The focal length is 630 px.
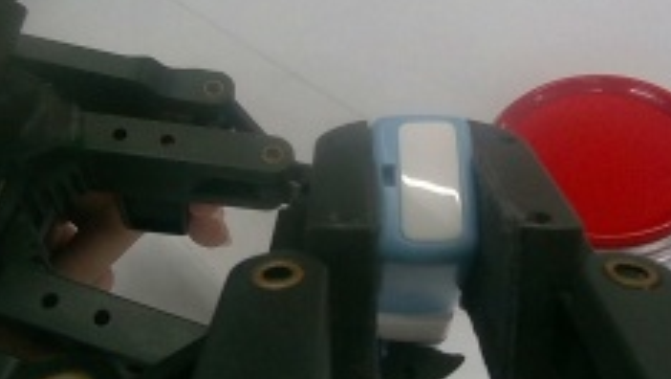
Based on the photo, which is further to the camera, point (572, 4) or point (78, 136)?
point (572, 4)

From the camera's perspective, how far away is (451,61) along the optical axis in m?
0.28

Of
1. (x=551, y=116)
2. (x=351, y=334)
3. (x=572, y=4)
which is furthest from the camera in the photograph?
(x=572, y=4)

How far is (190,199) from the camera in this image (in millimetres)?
152

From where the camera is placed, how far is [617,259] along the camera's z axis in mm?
72

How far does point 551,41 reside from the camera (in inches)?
10.68

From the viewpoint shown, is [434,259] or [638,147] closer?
[434,259]

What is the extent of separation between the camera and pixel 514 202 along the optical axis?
7.7 cm

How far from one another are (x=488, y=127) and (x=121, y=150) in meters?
0.08

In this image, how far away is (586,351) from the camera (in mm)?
70

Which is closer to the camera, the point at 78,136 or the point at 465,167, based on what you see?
the point at 465,167

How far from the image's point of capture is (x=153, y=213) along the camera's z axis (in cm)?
16.2

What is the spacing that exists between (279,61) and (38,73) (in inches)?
7.42

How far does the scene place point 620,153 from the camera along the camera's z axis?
211 mm

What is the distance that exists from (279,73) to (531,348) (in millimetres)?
253

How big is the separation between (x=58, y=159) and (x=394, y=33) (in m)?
0.21

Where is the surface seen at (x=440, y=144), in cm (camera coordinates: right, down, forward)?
(1.6, -0.7, 9.2)

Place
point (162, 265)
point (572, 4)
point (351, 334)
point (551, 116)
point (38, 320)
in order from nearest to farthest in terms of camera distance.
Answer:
1. point (351, 334)
2. point (38, 320)
3. point (551, 116)
4. point (162, 265)
5. point (572, 4)

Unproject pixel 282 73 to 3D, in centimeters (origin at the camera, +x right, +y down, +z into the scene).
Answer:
(-2.6, -5.9, 31.1)

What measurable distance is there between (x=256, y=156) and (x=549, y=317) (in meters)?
0.08

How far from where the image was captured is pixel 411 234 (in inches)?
3.40

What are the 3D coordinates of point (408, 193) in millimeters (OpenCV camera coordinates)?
(11, 0, 89)

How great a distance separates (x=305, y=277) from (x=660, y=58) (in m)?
0.23
